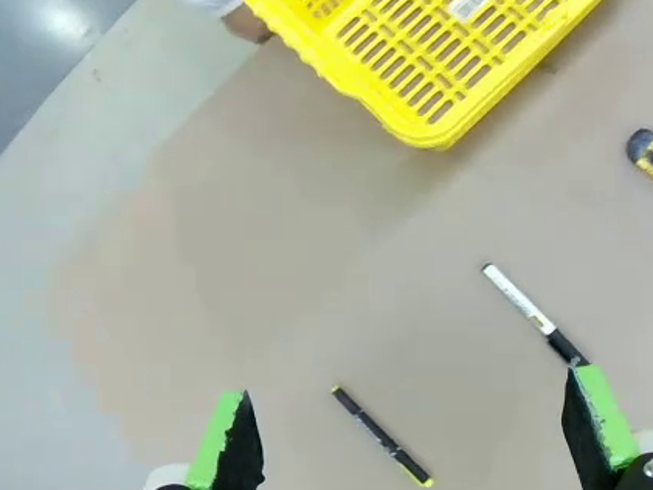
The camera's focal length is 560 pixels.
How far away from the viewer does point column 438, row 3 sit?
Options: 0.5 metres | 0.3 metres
0.5 metres
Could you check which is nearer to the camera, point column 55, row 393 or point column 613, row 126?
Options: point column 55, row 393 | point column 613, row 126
point column 613, row 126
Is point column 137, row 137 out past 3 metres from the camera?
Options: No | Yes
No
